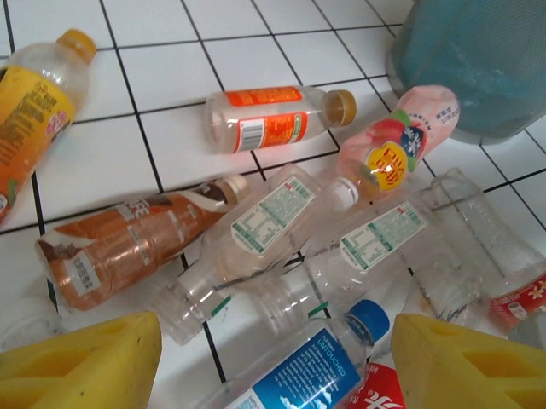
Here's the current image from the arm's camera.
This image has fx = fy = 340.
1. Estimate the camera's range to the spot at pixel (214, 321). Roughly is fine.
27 centimetres
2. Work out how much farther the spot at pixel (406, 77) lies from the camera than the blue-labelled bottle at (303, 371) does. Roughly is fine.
22 centimetres
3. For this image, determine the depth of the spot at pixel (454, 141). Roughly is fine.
43 centimetres
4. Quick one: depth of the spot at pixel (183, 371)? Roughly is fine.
25 centimetres
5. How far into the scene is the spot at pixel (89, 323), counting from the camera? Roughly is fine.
25 centimetres
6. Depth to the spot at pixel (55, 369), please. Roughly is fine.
7 centimetres
